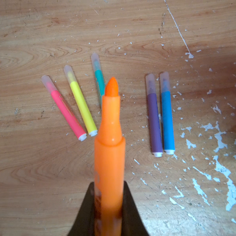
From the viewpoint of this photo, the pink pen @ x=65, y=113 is 21.8 cm away.
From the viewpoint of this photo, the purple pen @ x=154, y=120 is 22.6 cm away.
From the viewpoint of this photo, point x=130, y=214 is 6.3 cm away.
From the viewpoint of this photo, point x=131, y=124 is 23.4 cm away.
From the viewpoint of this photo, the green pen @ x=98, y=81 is 23.6 cm away.
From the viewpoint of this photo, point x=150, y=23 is 29.1 cm away.
